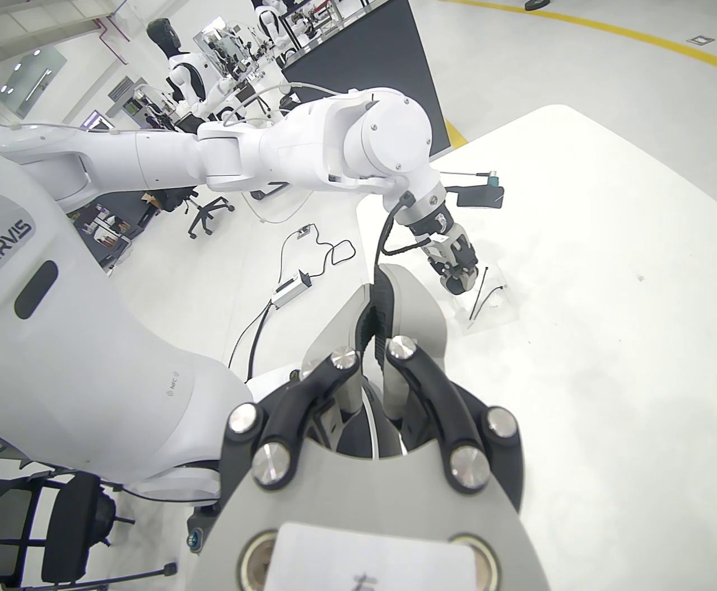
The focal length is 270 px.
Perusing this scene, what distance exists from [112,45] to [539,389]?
700.0 cm

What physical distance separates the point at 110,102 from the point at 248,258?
16.607 feet

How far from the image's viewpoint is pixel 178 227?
11.759 feet

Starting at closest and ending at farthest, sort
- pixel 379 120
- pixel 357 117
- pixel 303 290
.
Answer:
1. pixel 379 120
2. pixel 357 117
3. pixel 303 290

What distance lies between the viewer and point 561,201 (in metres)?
0.505

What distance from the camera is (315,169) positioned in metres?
0.292

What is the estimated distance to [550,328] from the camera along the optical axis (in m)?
0.397

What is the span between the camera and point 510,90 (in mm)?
1989

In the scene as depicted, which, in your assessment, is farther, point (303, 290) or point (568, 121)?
point (303, 290)

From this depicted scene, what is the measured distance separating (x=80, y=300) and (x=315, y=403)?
387mm

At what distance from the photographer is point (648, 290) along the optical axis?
1.204 ft

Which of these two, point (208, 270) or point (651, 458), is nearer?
point (651, 458)

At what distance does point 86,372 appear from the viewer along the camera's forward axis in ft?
0.979

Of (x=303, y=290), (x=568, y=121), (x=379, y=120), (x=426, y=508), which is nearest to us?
(x=426, y=508)

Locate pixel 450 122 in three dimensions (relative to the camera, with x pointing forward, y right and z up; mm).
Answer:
(2107, 640, 1255)

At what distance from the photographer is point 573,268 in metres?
0.431

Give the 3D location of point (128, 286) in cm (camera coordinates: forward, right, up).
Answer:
(326.2, -308.9, -5.2)

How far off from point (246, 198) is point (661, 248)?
10.849ft

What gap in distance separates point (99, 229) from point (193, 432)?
5.365 m

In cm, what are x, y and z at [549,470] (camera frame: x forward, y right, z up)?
(31.2, 21.4, -22.6)

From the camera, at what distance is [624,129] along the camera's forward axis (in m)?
1.352

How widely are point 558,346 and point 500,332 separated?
0.077 meters

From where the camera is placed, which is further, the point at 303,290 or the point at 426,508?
the point at 303,290
